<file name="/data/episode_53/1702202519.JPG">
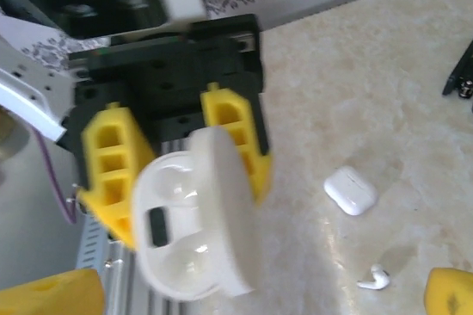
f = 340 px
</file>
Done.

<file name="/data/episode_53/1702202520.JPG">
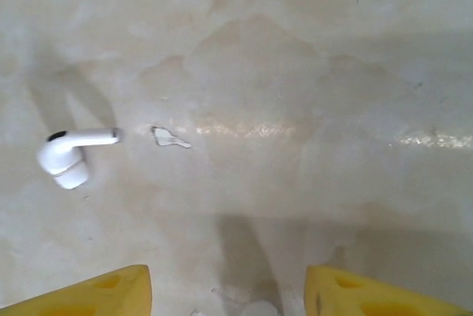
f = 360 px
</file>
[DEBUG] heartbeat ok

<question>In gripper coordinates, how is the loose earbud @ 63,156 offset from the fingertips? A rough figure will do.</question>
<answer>Left 6 cm / up 1 cm / forward 5 cm.</answer>
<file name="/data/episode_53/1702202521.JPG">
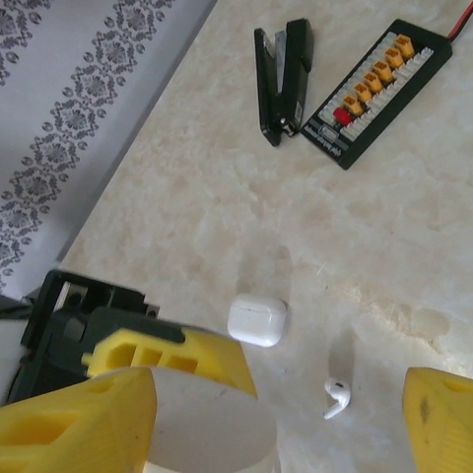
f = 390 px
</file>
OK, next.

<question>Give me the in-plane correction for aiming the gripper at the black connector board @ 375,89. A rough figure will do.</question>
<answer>Right 9 cm / up 4 cm.</answer>
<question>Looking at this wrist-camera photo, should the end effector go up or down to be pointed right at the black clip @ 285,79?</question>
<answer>Up.</answer>
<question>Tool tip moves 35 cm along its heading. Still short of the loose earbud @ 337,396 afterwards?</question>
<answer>No.</answer>
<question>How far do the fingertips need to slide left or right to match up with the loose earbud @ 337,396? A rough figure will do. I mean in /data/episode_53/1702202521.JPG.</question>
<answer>Right 5 cm.</answer>
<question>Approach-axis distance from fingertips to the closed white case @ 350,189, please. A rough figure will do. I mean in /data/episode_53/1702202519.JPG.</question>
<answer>26 cm.</answer>
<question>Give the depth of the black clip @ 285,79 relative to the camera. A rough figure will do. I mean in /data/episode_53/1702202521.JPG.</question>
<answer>42 cm.</answer>
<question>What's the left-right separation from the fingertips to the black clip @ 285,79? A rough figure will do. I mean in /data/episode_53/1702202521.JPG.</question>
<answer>Right 1 cm.</answer>
